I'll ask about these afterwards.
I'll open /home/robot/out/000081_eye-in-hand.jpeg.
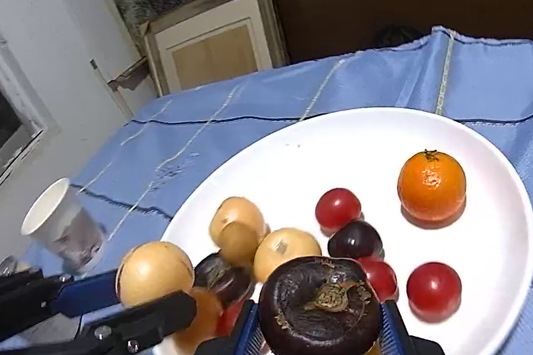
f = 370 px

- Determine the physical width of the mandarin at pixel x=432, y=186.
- 4.3 centimeters
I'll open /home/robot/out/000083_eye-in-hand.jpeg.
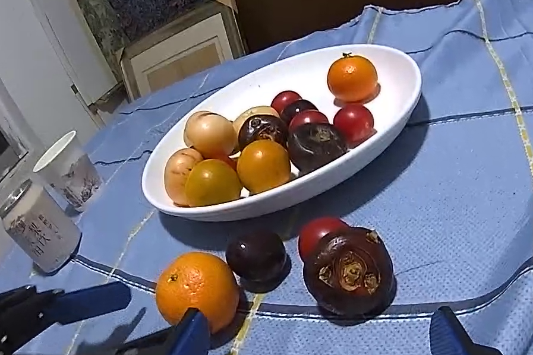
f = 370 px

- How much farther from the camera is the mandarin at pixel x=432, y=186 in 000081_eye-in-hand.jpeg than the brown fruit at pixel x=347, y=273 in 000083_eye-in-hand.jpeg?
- 5.1 centimeters
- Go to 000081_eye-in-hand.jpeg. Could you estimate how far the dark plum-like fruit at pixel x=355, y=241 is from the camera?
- 21.3 centimeters
